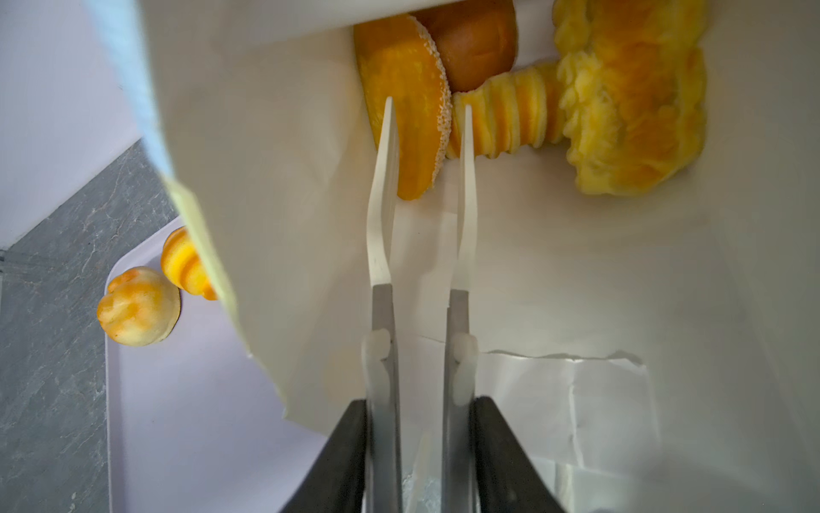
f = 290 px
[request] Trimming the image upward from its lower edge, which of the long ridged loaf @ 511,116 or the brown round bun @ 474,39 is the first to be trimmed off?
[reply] the long ridged loaf
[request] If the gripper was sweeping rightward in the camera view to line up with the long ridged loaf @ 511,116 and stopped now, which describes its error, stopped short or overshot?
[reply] stopped short
